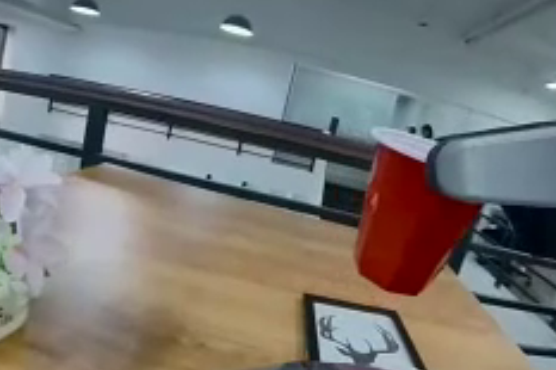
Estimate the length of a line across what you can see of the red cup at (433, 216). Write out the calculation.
True span ≈ 5.2 cm
Opposite edges: (366, 206), (472, 223)
Span in pixels = sqrt((472 - 366)^2 + (223 - 206)^2) = 107 px
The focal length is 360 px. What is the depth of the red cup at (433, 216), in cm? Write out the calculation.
Depth = focal length * true span / span in pixels = 360 * 5.2 / 107 = 17.5 cm
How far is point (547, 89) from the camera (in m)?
5.372
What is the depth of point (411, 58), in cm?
552.2
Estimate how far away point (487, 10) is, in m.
4.544
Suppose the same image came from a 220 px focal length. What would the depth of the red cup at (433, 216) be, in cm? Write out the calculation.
Depth = focal length * true span / span in pixels = 220 * 5.2 / 107 = 10.7 cm
